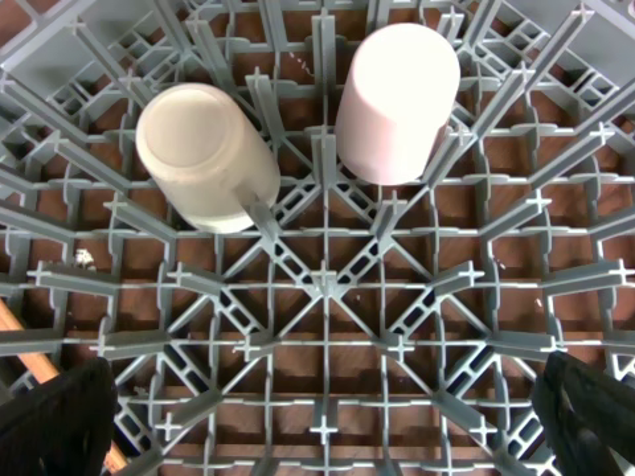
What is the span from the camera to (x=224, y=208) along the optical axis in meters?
0.258

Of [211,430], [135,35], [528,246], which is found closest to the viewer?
[211,430]

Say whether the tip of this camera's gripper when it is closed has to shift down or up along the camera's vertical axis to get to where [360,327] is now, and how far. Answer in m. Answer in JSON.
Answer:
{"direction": "down", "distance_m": 0.027}

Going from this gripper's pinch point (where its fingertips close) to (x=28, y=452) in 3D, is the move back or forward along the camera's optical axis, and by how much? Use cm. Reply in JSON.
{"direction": "back", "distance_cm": 2.6}

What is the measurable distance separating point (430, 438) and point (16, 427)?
0.270 metres

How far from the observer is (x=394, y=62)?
0.227 meters

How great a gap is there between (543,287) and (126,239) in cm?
29.6

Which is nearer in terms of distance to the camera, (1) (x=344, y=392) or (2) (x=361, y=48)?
(2) (x=361, y=48)

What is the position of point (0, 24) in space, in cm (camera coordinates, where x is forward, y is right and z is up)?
(27.5, -20.5, 13.8)

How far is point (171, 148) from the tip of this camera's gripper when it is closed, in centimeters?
16.5

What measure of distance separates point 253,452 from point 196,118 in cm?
21.5

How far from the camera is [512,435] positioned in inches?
10.74

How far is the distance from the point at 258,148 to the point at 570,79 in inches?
9.98

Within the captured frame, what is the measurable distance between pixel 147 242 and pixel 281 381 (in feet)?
0.459

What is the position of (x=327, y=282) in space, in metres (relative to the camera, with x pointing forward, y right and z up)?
(0.288, 0.007, -0.030)

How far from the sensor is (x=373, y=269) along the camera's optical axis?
30.1 centimetres

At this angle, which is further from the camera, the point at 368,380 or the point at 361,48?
the point at 368,380

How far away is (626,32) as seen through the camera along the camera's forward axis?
27.9 centimetres

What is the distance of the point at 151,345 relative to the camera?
27.4 cm

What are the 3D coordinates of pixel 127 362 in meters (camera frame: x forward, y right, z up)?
(0.295, -0.130, -0.086)

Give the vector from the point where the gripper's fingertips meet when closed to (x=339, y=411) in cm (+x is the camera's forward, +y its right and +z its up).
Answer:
(19.4, 1.5, -8.3)

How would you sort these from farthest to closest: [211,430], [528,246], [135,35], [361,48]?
[135,35] > [528,246] > [211,430] > [361,48]

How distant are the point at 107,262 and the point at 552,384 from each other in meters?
0.306

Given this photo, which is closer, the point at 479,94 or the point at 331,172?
the point at 331,172

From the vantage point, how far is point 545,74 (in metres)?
0.319

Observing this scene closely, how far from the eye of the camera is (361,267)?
0.301 m

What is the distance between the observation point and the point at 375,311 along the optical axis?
0.979ft
